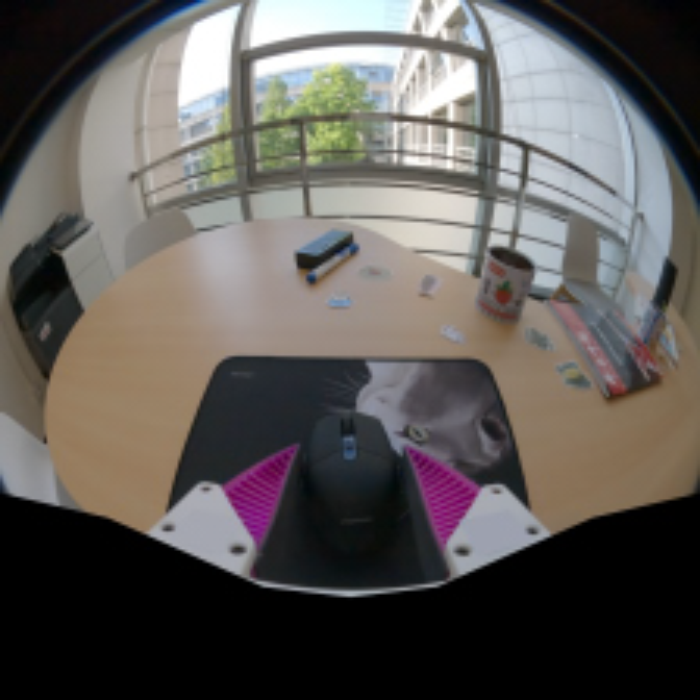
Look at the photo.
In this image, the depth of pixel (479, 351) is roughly twelve inches.
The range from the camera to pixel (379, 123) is forty-four inches.
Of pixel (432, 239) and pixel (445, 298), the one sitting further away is pixel (432, 239).
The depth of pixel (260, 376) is eleven inches.
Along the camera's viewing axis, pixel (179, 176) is fifty-two inches out.
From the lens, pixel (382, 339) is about twelve inches away.
